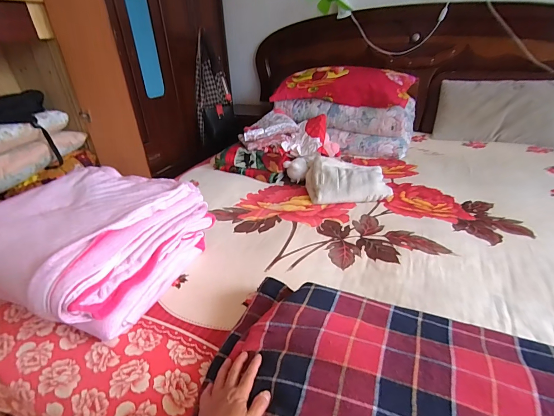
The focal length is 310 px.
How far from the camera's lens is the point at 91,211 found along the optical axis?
76.5cm

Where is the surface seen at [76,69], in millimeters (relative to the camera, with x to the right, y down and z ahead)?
(-866, -595, 1357)

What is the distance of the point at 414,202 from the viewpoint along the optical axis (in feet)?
3.807

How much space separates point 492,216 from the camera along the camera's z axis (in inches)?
41.74

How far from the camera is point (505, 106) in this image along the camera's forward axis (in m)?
1.486

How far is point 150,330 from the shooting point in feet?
2.297

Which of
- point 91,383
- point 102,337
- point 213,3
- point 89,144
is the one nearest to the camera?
point 91,383

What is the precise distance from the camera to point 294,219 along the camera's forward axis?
108.0cm

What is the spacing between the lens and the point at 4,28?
4.543ft

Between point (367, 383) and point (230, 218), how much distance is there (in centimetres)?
73.5

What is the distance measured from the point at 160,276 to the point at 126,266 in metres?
0.102

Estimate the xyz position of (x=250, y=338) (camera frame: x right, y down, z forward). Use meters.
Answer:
(-0.049, 0.243, 0.587)

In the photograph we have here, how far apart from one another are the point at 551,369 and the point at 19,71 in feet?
7.003

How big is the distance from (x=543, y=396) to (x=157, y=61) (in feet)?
6.511

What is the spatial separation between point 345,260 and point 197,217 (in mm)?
430

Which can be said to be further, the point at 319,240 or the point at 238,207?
the point at 238,207

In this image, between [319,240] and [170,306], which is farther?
[319,240]

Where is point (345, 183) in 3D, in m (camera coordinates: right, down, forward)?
(0.256, -0.093, 1.180)

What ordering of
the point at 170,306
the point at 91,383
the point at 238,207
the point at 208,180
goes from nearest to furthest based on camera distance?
the point at 91,383 < the point at 170,306 < the point at 238,207 < the point at 208,180

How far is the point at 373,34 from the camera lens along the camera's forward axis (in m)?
1.739

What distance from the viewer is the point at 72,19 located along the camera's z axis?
1.248 metres

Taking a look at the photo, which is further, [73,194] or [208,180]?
[208,180]

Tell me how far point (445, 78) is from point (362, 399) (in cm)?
167.7
